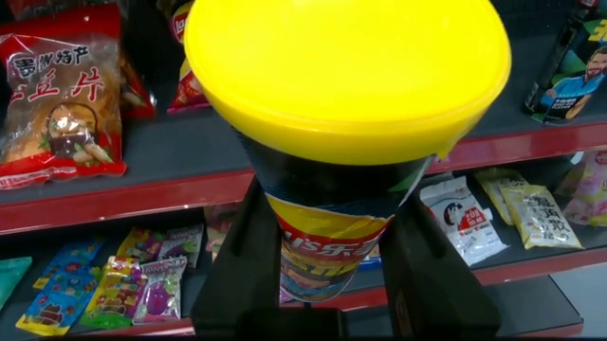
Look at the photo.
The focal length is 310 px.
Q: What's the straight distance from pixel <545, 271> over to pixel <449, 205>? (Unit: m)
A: 0.268 meters
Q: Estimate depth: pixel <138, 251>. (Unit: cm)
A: 77.5 centimeters
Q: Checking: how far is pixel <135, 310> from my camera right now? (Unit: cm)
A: 66.8 centimeters
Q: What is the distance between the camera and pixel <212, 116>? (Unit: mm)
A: 495 millimeters
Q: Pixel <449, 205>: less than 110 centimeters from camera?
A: yes
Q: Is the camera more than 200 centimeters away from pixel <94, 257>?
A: no
